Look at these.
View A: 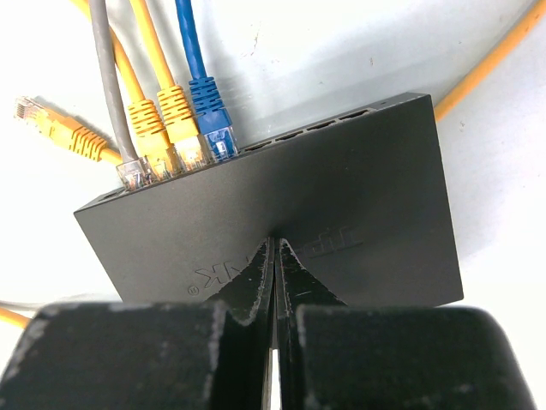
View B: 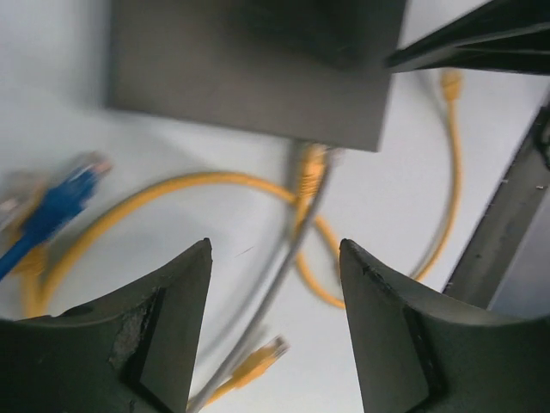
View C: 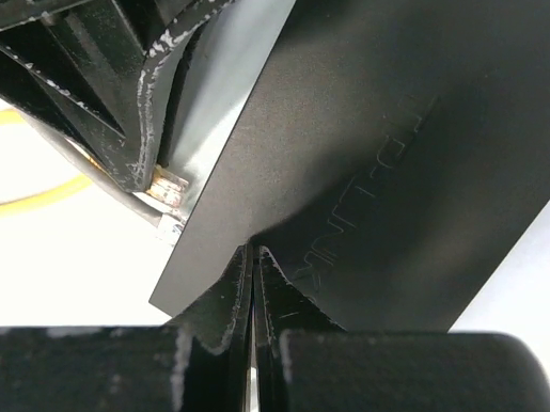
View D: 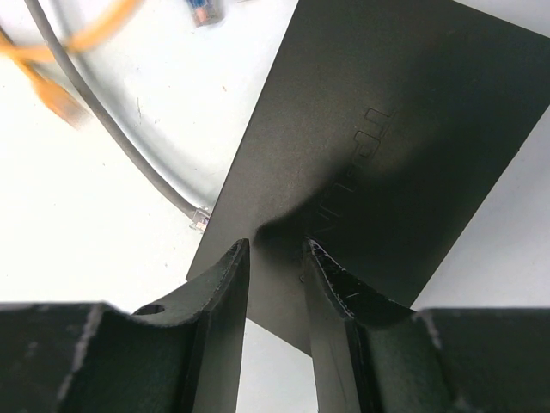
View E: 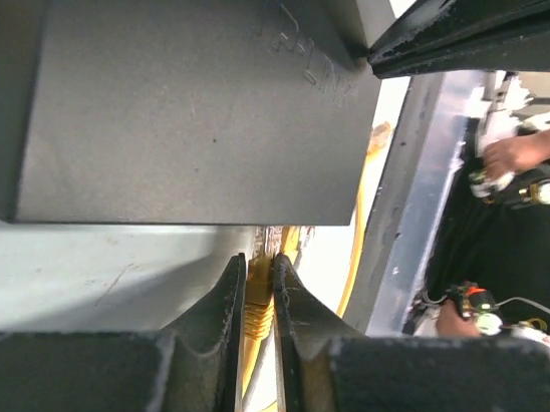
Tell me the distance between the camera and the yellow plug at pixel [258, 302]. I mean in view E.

Somewhere near 14.1 centimeters.

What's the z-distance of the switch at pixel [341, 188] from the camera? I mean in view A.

Roughly 13.2 centimeters.

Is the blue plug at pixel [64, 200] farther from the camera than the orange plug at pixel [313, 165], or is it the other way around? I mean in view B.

The more distant is the orange plug.

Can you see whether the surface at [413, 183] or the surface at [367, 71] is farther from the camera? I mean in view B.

I think the surface at [413, 183].

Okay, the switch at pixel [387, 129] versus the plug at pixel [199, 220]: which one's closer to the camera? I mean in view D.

The switch is the nearer one.

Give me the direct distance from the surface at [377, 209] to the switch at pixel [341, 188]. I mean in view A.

1.8 centimeters or so.

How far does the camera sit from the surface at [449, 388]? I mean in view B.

6.1 centimeters or so.

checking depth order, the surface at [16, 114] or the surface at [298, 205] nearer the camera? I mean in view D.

the surface at [298, 205]

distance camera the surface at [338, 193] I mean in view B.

It's roughly 23.7 centimeters from the lens.

